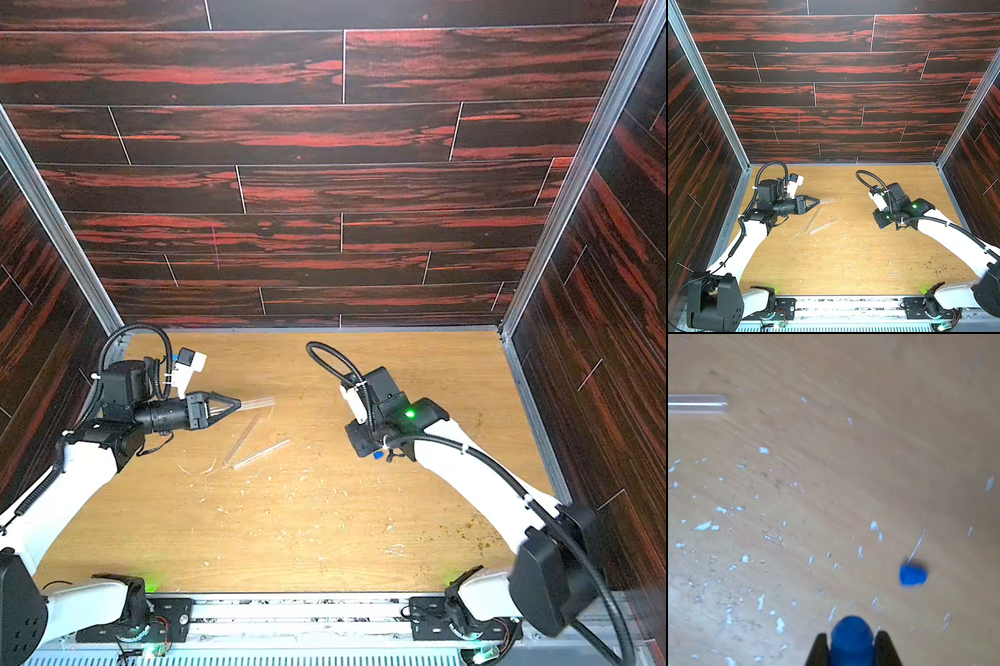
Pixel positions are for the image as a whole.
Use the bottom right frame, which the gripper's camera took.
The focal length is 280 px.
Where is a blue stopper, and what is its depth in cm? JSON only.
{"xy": [852, 662], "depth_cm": 8.1}
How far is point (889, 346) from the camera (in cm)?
26.5
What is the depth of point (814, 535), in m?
0.247
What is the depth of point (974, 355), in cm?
26.5
